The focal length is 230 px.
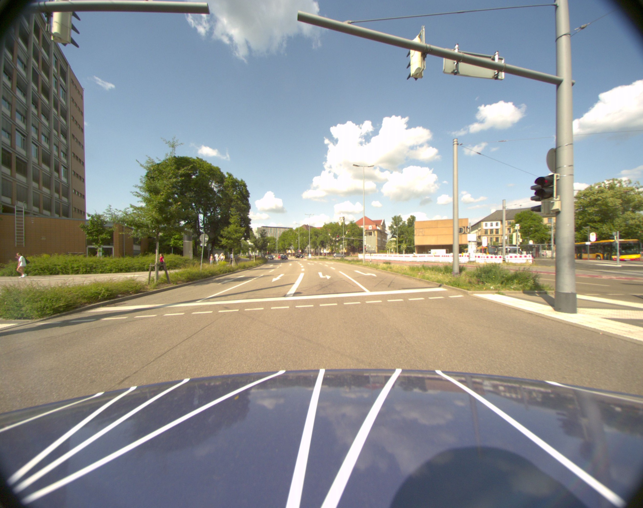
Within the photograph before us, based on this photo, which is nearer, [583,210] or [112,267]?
[112,267]

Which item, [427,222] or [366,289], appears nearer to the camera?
[366,289]

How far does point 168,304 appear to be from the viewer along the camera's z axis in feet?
26.3

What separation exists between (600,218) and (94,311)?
97968 millimetres

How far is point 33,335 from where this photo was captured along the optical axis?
5183 millimetres

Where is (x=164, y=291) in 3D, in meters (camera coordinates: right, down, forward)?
(-7.41, 1.61, 10.56)

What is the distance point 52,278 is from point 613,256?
191ft

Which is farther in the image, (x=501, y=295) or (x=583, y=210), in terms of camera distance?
(x=583, y=210)

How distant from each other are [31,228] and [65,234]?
2.17 metres

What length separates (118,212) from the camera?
11.1 metres

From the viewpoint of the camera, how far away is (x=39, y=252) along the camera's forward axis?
21260 millimetres

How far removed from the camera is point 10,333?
5.32m

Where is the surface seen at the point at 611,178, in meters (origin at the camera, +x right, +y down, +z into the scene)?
(77.39, -20.86, 60.62)

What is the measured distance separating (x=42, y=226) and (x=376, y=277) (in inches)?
1220

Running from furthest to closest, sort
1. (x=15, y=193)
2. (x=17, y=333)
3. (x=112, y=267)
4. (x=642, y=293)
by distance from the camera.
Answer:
(x=15, y=193), (x=112, y=267), (x=642, y=293), (x=17, y=333)

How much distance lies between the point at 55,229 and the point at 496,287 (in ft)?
116

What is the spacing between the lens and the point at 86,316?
6.82m

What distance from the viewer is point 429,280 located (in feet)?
35.2

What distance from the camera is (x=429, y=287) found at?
32.7 feet

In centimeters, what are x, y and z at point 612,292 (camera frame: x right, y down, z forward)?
(1109, 138, 866)

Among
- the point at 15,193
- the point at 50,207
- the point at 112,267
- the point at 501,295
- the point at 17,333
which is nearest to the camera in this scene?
the point at 17,333

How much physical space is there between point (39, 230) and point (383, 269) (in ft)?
104

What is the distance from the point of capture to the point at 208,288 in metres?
11.9
